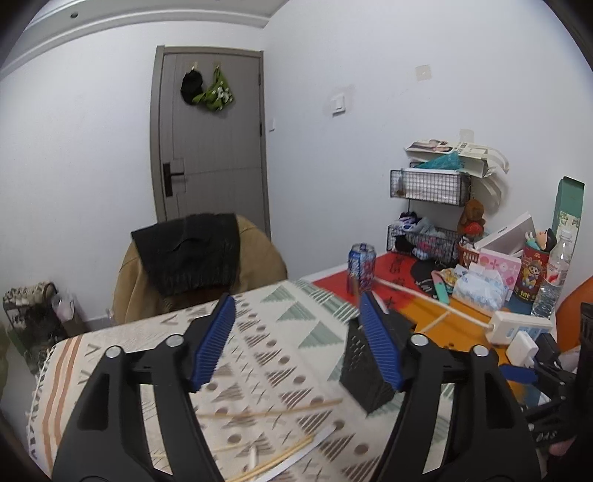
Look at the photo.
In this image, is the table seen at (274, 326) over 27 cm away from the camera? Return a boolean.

true

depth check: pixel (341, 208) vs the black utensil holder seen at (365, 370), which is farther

pixel (341, 208)

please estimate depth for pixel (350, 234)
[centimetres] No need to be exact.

115 cm

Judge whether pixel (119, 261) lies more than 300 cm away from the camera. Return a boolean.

false

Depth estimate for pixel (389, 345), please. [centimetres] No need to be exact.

7 cm

